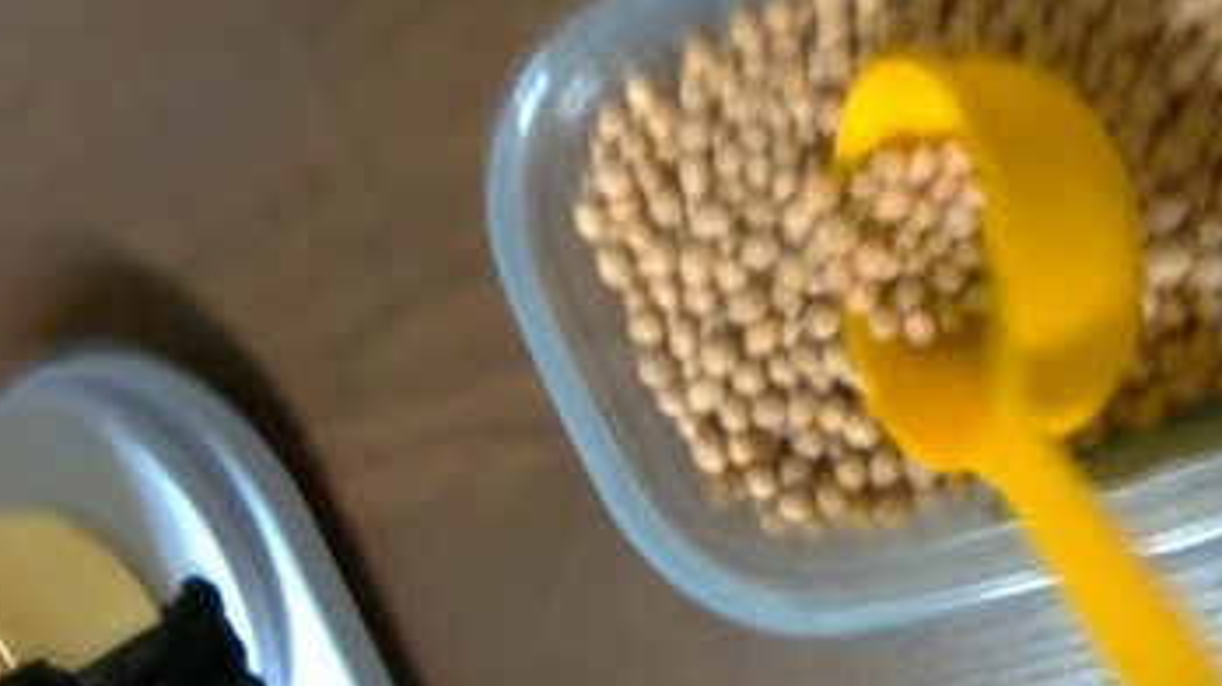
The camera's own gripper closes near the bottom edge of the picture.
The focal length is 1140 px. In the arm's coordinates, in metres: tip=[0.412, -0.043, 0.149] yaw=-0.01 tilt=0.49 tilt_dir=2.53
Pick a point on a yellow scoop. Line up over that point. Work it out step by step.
Yellow scoop: pixel (982, 400)
Spot straight below the gripper: (1012, 394)
Error right in the picture ~ -0.005 m
Error up in the picture ~ -0.003 m
Picture right, in the arm's axes = (cos(yaw), sin(yaw)) = (cos(-0.01), sin(-0.01)) = (1.000, -0.010)
Picture up, in the arm's axes = (-sin(yaw), cos(yaw)) = (0.010, 1.000)
Move = error right * picture right + error up * picture up = -0.005 * (1.000, -0.010) + (-0.003) * (0.010, 1.000) = (-0.005, -0.003) m
Target = tip + move = (0.412, -0.043) + (-0.005, -0.003) = (0.407, -0.046) m
Distance to move = sqrt((-0.005)**2 + (-0.003)**2) = 0.006 m
Lined up to begin with (within 0.02 m)? 0.006 < 0.02, so yes
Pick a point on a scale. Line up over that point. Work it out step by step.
Scale: pixel (110, 442)
Spot straight below the gripper: (1012, 394)
Error right in the picture ~ -0.260 m
Error up in the picture ~ -0.056 m
Picture right, in the arm's axes = (cos(yaw), sin(yaw)) = (cos(-0.01), sin(-0.01)) = (1.000, -0.010)
Picture up, in the arm's axes = (-sin(yaw), cos(yaw)) = (0.010, 1.000)
Move = error right * picture right + error up * picture up = -0.260 * (1.000, -0.010) + (-0.056) * (0.010, 1.000) = (-0.261, -0.053) m
Target = tip + move = (0.412, -0.043) + (-0.261, -0.053) = (0.151, -0.096) m
Distance to move = sqrt((-0.261)**2 + (-0.053)**2) = 0.266 m
Lined up to begin with (within 0.02 m)? 0.266 >= 0.02, so no
